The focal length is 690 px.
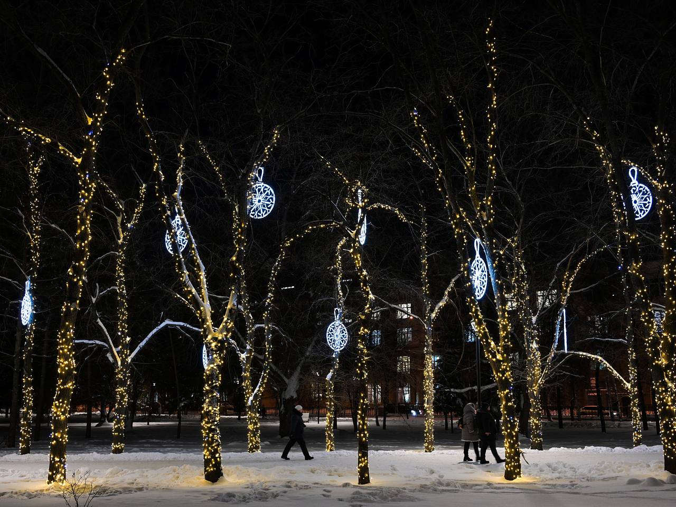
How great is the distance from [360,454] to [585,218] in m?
14.4

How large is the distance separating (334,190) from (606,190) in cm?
1019

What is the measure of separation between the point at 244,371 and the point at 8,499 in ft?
35.2

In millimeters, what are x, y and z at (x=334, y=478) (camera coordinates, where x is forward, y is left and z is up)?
(14125, 81, -4587)

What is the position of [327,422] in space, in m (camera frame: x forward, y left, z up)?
(24.45, 0.36, -5.96)

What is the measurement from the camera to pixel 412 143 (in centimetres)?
1798

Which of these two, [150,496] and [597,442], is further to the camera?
[597,442]

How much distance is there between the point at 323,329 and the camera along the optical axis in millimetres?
30484

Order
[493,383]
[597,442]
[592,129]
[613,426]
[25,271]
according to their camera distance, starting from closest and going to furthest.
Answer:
1. [592,129]
2. [25,271]
3. [597,442]
4. [493,383]
5. [613,426]

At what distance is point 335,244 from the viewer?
2469cm

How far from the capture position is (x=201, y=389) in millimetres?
50031

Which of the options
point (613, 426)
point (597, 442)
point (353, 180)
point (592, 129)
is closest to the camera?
point (592, 129)

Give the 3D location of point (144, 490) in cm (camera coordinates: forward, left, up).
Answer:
(1217, 340, -417)

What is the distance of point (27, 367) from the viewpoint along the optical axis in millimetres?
22062

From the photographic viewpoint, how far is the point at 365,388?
532 inches

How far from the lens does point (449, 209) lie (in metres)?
15.1

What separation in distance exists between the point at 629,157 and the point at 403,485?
41.0ft

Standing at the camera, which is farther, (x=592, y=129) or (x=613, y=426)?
(x=613, y=426)

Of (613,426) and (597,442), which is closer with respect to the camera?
(597,442)

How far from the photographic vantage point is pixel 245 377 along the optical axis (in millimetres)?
21500

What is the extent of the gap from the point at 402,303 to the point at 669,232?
665 inches

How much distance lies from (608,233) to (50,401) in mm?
35439

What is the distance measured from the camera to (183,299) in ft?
60.1
